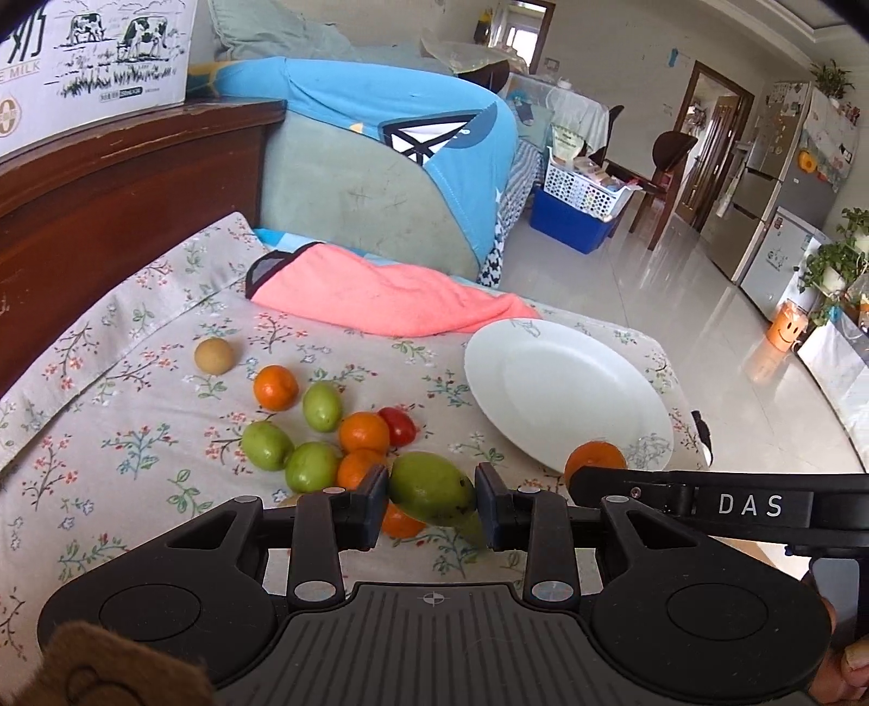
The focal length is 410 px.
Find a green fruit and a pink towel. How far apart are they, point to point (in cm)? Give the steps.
Green fruit: pixel (427, 486), depth ≈ 13.4 cm
Pink towel: pixel (321, 283), depth ≈ 35.7 cm
Gap across the image ≈ 16.0 cm
Depth gap = 35.7 − 13.4 = 22.3 cm
Distance = √(gap across the image² + depth gap²) = √(16.0² + 22.3²) = 27.4 cm
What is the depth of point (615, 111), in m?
2.09
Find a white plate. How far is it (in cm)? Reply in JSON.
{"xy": [550, 385], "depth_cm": 35.0}
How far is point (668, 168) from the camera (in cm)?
189.7
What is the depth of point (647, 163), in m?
3.66
